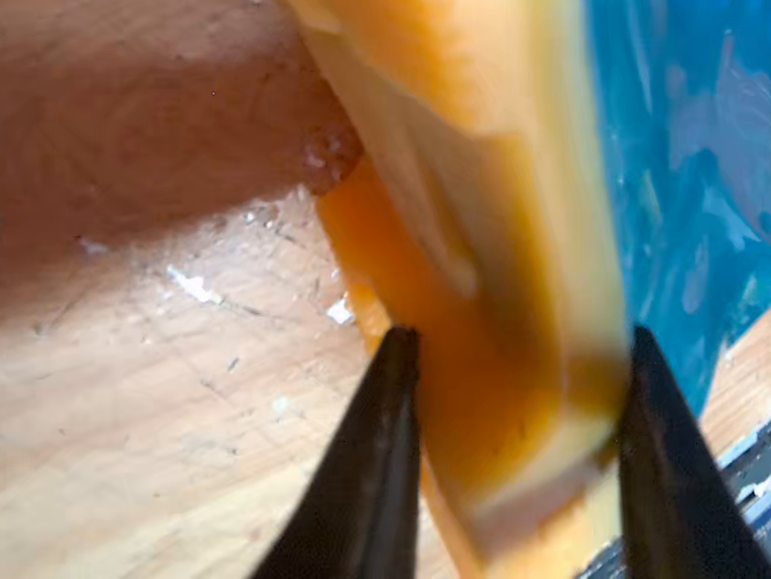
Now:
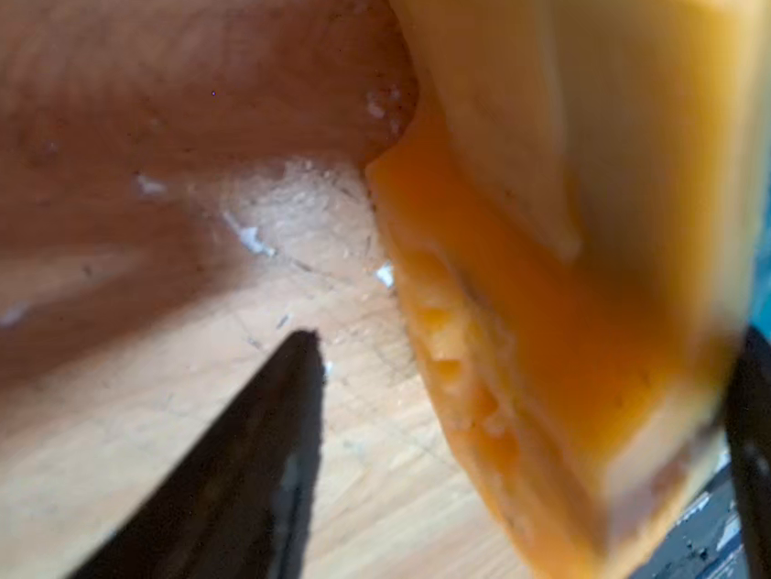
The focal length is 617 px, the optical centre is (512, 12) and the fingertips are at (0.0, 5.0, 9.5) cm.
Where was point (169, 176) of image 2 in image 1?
[111, 238]
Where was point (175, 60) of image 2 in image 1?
[108, 131]
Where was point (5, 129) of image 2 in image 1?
out of view
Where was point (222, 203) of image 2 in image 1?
[165, 259]
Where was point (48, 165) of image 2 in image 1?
out of view
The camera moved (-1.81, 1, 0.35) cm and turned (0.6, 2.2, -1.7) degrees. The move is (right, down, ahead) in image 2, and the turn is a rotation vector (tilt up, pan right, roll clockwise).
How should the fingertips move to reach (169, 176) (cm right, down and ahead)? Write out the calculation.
In image 1: (111, 238)
Lens distortion: small
Without the rotation = (111, 238) rotated by (-0.6, -2.2, 1.7) degrees = (68, 239)
Parallax in x = 68 - 169 = -101 px
Pixels from centre = 68 - 512 = -444 px
Depth = (focal length * move right - pixels from centre * move ahead) / parallax = (617 * (-1.81) - (-444) * 0.35) / (-101) = (-1116.77 - (-155.4)) / (-101) = -961.37 / (-101) = 9.5 cm
Right of the camera = (x - centre x) * depth / focal length = (169 - 512) * 9.5 / 617 = -5.3 cm
Down from the camera = (y - centre y) * depth / focal length = (176 - 12) * 9.5 / 617 = 2.5 cm
Offset = (right, down, depth) - fingertips = (-5.3, 2.5, 9.5) - (0.0, 5.0, 9.5) = (-5.3, -2.5, 0.0) cm
Would the fingertips close on that exact spot? no
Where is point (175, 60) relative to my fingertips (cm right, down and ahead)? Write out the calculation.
In image 1: (108, 131)
Lens distortion: small
Without the rotation = (108, 131) rotated by (-0.6, -2.2, 1.7) degrees = (69, 128)
Parallax in x = 69 - 175 = -106 px
Pixels from centre = 69 - 512 = -443 px
Depth = (focal length * move right - pixels from centre * move ahead) / parallax = (617 * (-1.81) - (-443) * 0.35) / (-106) = (-1116.77 - (-155.05)) / (-106) = -961.72 / (-106) = 9.1 cm
Right of the camera = (x - centre x) * depth / focal length = (175 - 512) * 9.1 / 617 = -5.0 cm
Down from the camera = (y - centre y) * depth / focal length = (60 - 12) * 9.1 / 617 = 0.7 cm
Offset = (right, down, depth) - fingertips = (-5.0, 0.7, 9.1) - (0.0, 5.0, 9.5) = (-5.0, -4.3, -0.4) cm
Would the fingertips close on that exact spot? no
